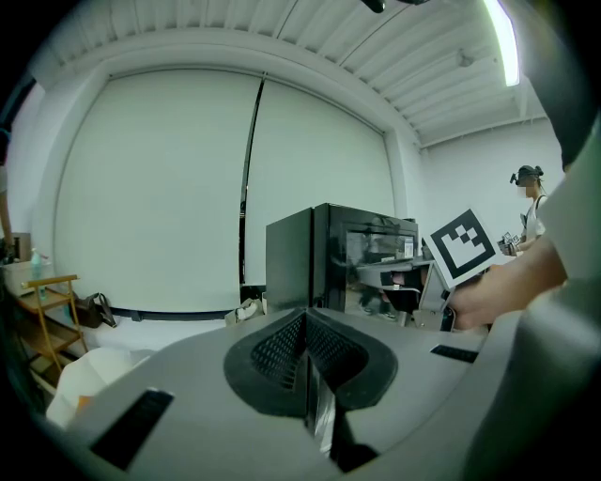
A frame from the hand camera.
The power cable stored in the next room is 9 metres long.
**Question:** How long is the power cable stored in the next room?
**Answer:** 9 metres

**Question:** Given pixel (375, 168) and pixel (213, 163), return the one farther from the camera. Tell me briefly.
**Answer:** Pixel (375, 168), I'd say.

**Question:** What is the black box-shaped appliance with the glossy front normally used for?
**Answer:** Heating food

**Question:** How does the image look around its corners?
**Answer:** The corners are dark because of the wide fisheye lens.

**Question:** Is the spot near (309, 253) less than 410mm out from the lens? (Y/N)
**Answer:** Y

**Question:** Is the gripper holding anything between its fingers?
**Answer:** Nothing clearly visible

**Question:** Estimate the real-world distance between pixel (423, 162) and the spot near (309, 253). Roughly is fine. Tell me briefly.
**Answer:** roughly 3047mm

